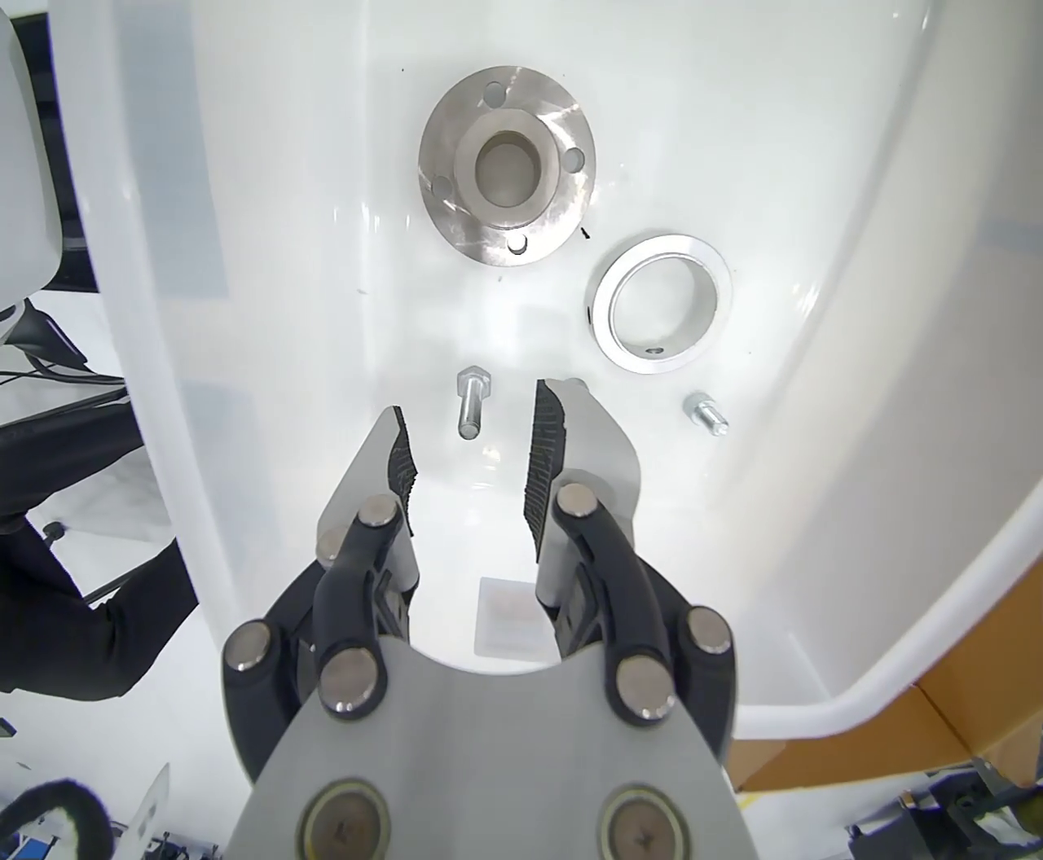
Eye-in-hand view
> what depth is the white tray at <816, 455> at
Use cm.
Approx. 18 cm
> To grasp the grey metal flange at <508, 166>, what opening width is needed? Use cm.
Approx. 5 cm
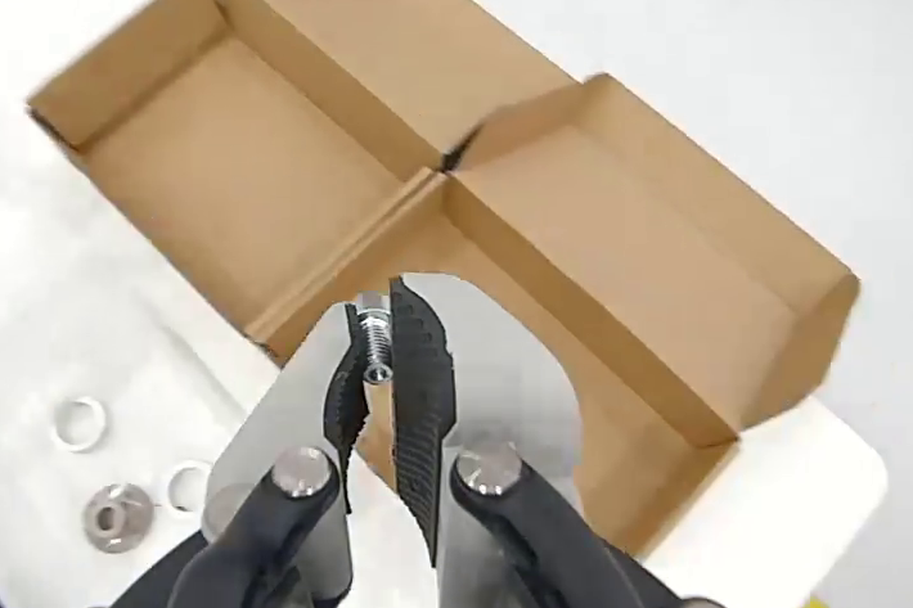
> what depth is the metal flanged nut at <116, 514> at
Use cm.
Approx. 50 cm
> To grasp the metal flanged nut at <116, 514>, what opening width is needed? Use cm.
Approx. 5 cm
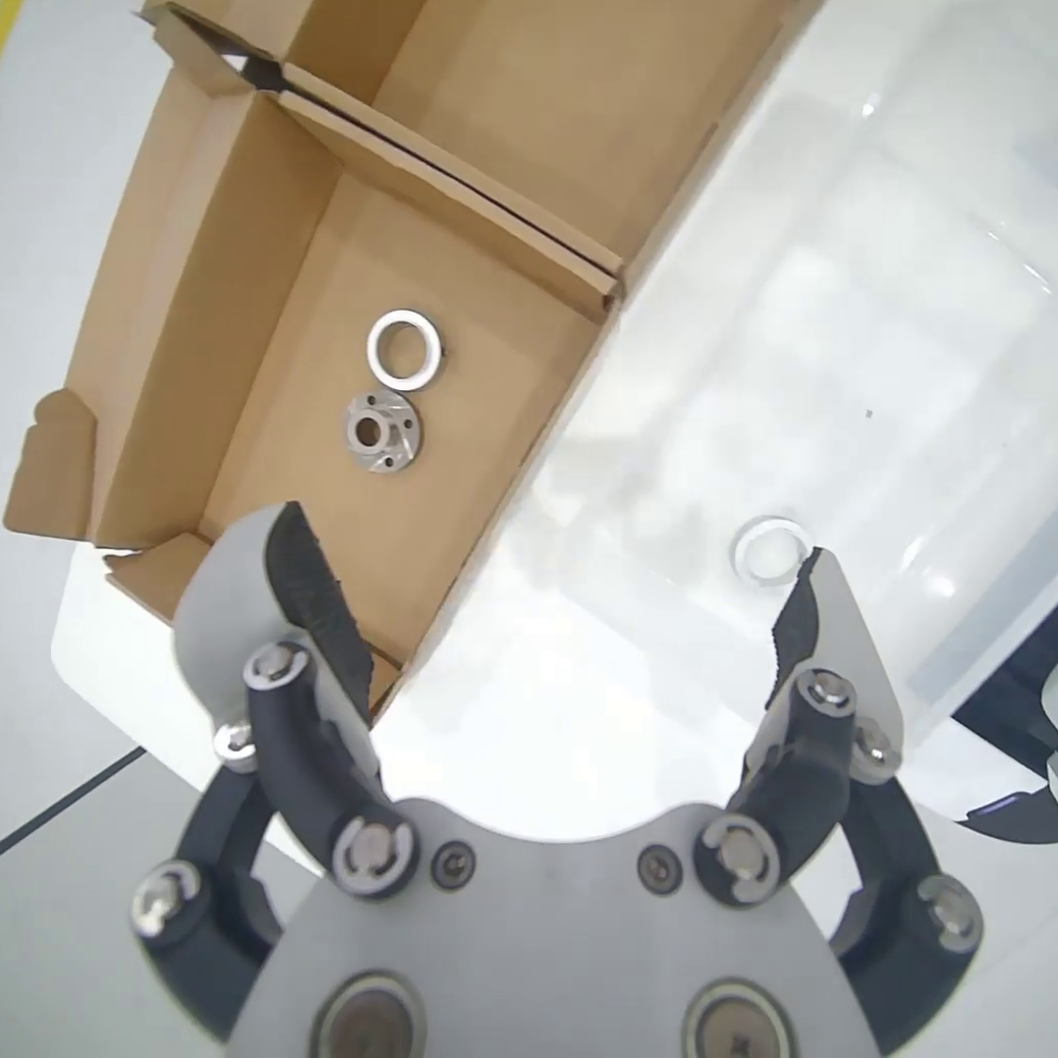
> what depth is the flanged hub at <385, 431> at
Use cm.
Approx. 31 cm
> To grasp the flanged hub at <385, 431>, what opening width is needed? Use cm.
Approx. 5 cm
